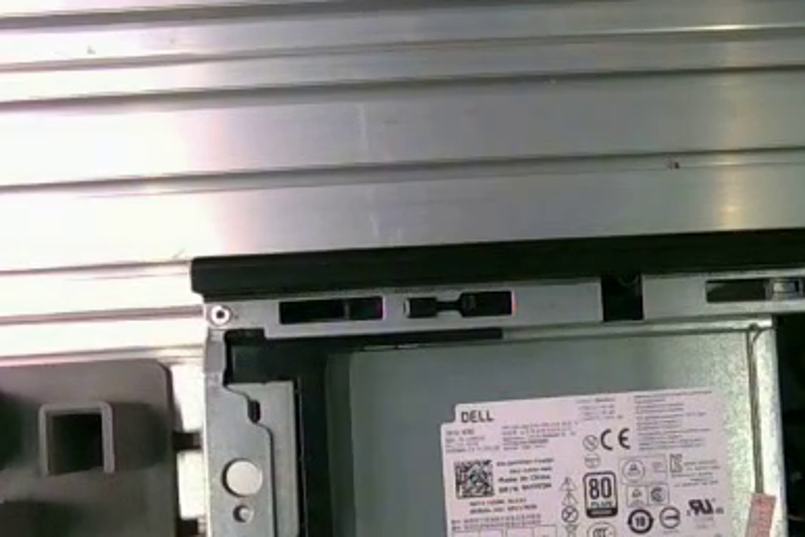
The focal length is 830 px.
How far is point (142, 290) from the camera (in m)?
0.380
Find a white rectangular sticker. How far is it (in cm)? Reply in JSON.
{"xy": [583, 473], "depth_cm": 22.3}
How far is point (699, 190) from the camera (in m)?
0.388
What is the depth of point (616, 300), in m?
0.216
